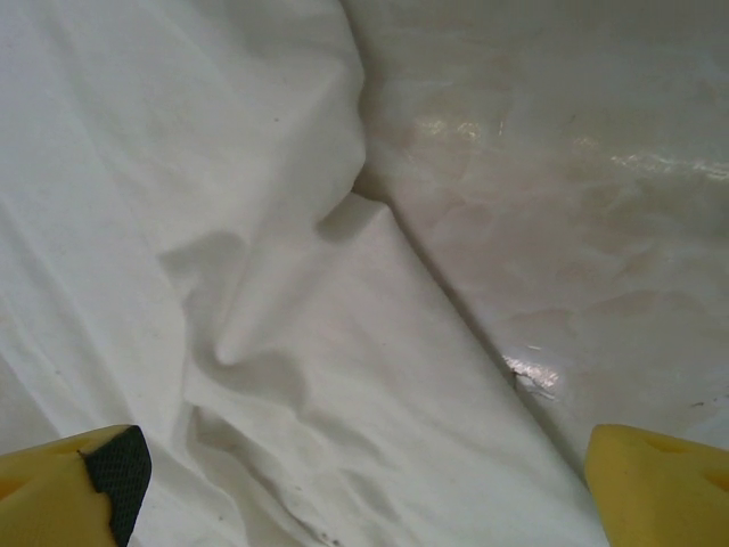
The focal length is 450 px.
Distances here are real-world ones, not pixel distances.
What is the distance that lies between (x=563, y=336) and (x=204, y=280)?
13.4cm

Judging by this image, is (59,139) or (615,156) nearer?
(615,156)

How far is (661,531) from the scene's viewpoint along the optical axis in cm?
7.2

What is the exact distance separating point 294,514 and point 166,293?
0.399 feet

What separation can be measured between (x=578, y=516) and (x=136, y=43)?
23.1 centimetres

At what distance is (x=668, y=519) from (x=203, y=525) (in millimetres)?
239

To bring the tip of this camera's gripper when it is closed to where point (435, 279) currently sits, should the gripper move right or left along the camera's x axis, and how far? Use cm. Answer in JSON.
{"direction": "right", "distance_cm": 2.3}

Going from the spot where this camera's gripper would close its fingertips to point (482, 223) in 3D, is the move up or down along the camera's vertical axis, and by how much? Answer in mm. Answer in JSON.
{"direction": "up", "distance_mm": 52}

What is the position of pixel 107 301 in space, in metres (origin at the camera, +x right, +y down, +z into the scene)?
(-0.115, 0.010, 0.200)

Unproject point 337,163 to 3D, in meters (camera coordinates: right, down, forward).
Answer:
(-0.009, -0.037, 0.144)

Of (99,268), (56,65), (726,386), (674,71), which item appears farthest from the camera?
(99,268)

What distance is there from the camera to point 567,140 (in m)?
0.122

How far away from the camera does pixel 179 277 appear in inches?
7.17

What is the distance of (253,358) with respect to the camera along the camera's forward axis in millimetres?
186

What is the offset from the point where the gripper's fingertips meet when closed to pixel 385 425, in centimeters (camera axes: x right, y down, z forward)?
(0.8, 2.3, 8.5)

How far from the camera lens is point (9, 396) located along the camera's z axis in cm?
25.3

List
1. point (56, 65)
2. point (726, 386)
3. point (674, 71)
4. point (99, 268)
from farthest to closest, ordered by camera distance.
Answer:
point (99, 268) → point (56, 65) → point (726, 386) → point (674, 71)

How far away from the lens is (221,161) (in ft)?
0.514

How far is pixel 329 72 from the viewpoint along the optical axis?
13.4cm

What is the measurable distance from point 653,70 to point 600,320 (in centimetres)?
7.1

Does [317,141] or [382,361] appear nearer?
[317,141]

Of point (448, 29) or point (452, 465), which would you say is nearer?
point (448, 29)

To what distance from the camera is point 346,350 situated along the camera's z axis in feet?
0.559

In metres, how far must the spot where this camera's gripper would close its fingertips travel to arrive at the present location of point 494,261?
0.075

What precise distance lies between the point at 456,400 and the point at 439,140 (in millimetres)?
92

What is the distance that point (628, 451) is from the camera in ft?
0.262

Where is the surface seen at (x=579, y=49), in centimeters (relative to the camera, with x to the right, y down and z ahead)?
(5.5, -5.9, 11.3)
